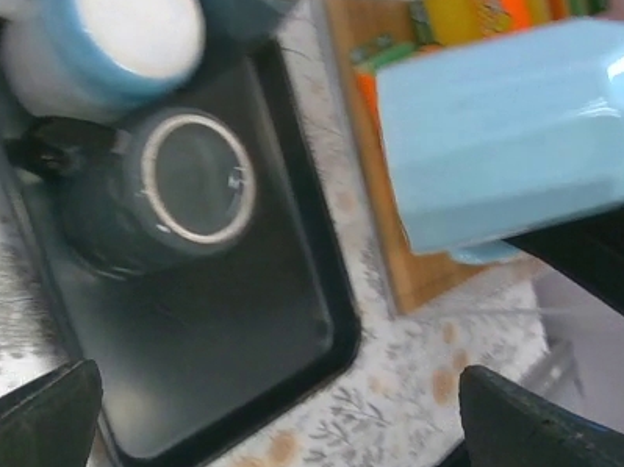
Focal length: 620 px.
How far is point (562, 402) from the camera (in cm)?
80.0
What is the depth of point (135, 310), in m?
0.399
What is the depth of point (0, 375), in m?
0.342
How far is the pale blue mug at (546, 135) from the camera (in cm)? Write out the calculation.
Real span ≈ 7.3 cm
Endpoints: (521, 33), (567, 220)
Span in the image = √((567 − 521)² + (220 − 33)²) = 193 px
Distance from the camera = focal length × real span / span in the image = 620 × 7.3 / 193 = 23.5 cm
